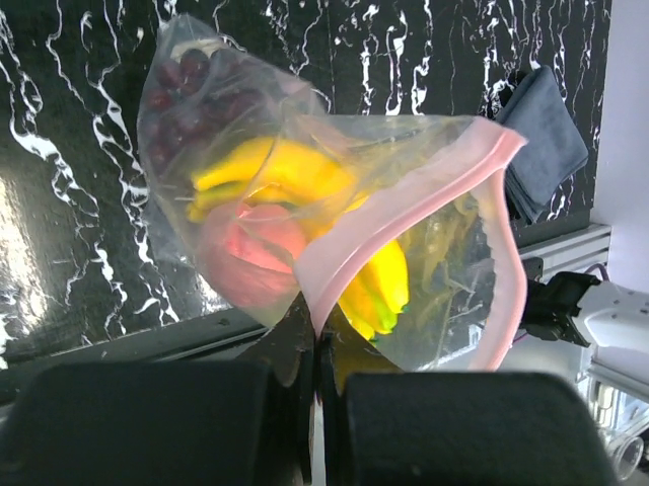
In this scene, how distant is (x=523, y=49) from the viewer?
54.0cm

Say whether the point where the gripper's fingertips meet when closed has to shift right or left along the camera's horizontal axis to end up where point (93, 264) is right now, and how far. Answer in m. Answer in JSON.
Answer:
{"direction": "left", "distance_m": 0.200}

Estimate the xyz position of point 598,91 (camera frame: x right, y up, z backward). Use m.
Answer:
(0.447, 0.255, -0.641)

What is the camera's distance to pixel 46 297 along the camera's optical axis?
0.33 m

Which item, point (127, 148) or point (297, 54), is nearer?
point (127, 148)

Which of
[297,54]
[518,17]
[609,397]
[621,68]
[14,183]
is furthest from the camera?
[609,397]

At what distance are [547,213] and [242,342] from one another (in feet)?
1.70

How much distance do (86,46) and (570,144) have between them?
0.62 metres

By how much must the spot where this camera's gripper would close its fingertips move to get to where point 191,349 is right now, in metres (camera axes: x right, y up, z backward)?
(-0.135, -0.085, -0.251)

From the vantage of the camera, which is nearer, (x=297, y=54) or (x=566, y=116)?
(x=297, y=54)

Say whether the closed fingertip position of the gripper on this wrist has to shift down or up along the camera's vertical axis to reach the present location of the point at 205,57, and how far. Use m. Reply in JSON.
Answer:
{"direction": "up", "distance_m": 0.183}

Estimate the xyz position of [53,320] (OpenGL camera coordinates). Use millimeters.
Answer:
(-233, -63, -335)

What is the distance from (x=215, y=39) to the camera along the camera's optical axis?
0.35 metres

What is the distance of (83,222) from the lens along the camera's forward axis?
0.33m

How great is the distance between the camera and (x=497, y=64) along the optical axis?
0.52 meters

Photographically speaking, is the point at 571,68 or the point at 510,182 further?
the point at 571,68

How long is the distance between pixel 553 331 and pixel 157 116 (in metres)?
0.50

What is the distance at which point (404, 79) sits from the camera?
17.94 inches

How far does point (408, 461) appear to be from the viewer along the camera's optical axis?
0.099 ft

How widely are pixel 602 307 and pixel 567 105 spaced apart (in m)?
0.33

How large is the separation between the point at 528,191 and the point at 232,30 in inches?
17.41

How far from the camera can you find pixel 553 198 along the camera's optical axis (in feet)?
2.08

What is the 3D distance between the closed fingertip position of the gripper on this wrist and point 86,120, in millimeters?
284

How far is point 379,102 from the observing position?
0.45 meters

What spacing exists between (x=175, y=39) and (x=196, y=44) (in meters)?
0.02

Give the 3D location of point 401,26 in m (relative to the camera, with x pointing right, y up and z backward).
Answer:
(0.084, 0.248, -0.441)

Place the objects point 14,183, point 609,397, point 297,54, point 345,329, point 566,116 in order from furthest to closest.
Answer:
point 609,397
point 566,116
point 297,54
point 14,183
point 345,329
